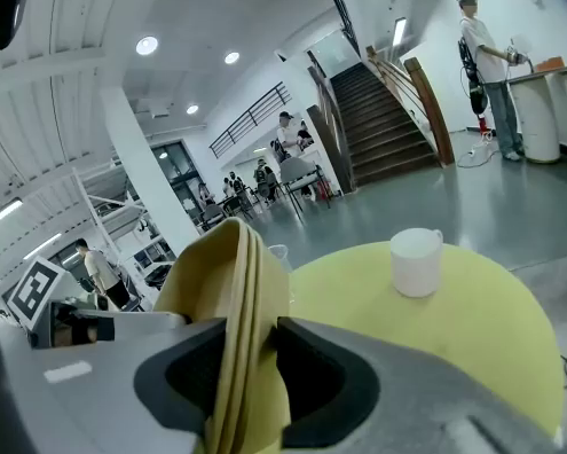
Point column 163, row 85 lies at roughly 3.90 m from the camera.
From the viewpoint of this photo, point column 172, row 198 is 1.39 m away.
The range from the camera to point column 372, row 124 is 2.66 m.
Along the camera's viewing axis, point column 414, row 194 is 1.52 m out.
The camera is separated from point column 215, row 112 by 6.29 m.
For point column 239, row 124 versus point column 316, row 253, the deeper object is point column 239, row 124.
Measured in 3D, the distance from point column 172, row 198 to point column 215, row 112 is 6.97 m.
